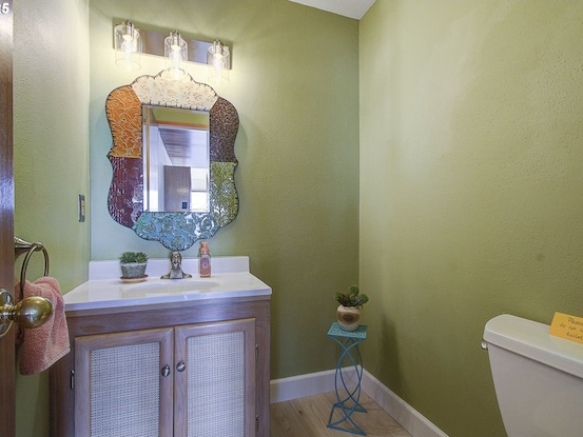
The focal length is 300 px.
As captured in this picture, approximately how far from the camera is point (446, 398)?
4.44 feet

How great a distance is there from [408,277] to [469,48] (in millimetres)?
1116

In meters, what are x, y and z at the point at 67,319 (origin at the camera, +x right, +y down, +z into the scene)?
(-0.82, 0.37, 1.11)

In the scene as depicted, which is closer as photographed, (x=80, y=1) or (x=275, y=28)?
(x=80, y=1)

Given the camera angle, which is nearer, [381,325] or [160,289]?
[160,289]

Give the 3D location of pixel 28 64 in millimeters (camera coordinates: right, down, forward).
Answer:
(-842, -495, 975)

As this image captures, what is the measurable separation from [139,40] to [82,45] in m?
0.27

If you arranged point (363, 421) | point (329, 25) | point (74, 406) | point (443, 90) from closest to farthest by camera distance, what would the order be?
point (74, 406)
point (443, 90)
point (363, 421)
point (329, 25)

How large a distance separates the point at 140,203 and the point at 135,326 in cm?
71

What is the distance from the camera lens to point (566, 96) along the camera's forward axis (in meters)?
0.94

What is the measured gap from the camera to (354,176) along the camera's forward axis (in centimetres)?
204

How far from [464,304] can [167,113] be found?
5.81ft

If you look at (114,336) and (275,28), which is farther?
(275,28)

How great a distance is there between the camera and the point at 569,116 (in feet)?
3.05

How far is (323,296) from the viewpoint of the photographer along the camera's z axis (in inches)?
77.6

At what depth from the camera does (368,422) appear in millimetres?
1662

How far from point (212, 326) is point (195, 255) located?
22.0 inches

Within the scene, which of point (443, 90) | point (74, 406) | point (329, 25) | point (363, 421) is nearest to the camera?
point (74, 406)

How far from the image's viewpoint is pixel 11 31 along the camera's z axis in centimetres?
58

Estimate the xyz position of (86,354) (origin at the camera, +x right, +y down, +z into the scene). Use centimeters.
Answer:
(-75, 50, 111)

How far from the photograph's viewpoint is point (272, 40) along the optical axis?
6.06 ft

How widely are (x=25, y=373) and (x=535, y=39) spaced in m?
1.87

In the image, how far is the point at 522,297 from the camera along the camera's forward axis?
3.48ft
